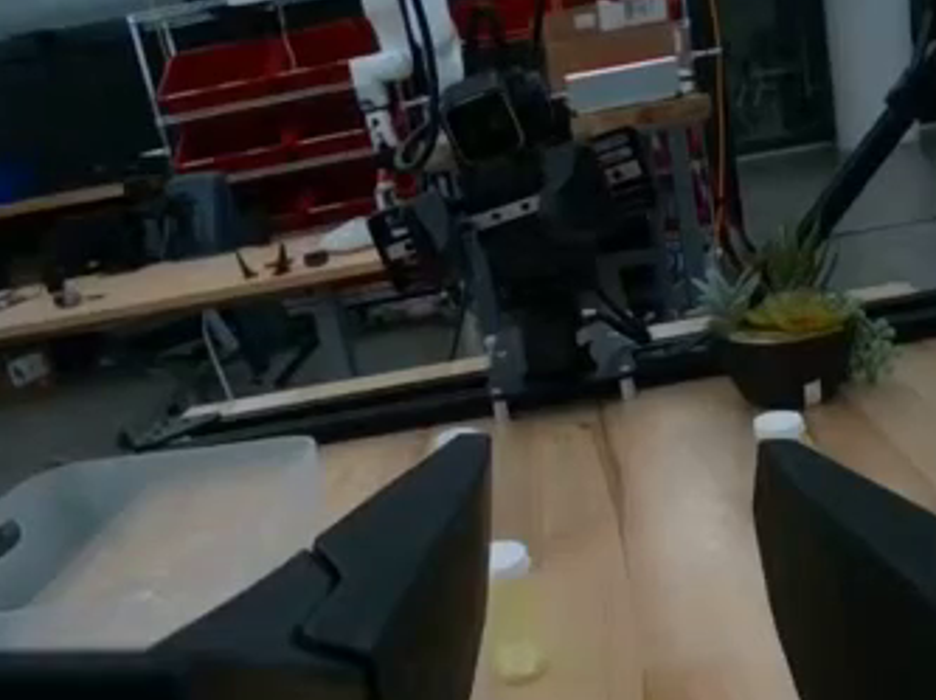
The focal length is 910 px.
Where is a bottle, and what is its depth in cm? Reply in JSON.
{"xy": [515, 659], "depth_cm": 41.0}
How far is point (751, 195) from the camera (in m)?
4.459
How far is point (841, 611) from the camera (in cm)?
8.3
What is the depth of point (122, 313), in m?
2.222
